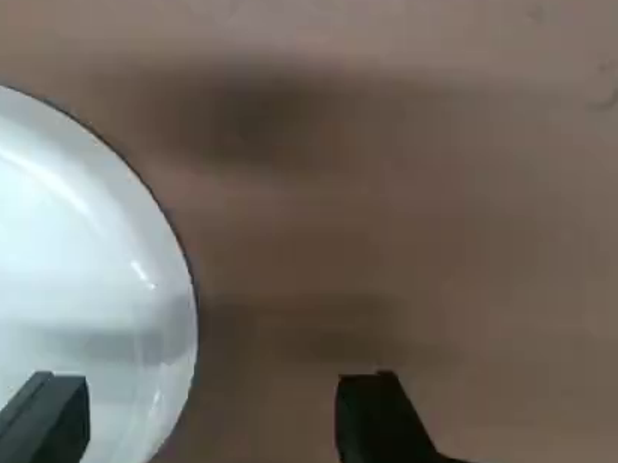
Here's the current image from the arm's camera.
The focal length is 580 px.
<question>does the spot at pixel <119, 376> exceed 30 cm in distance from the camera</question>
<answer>No.</answer>
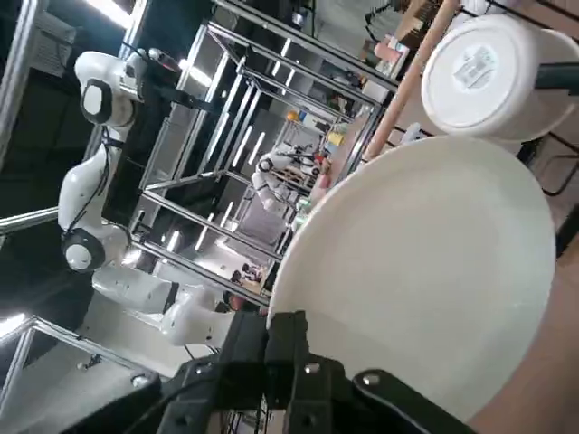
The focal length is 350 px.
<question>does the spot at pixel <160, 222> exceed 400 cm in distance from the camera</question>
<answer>Yes.</answer>
